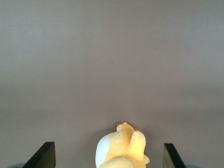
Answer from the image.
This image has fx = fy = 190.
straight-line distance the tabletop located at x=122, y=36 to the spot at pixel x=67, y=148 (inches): 14.3
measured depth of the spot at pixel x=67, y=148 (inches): 22.7
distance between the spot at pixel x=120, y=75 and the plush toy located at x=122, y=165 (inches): 9.2
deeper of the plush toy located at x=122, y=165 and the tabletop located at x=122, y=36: tabletop
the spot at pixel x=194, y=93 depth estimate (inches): 20.6
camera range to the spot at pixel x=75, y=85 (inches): 21.5
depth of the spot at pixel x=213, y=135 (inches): 21.2
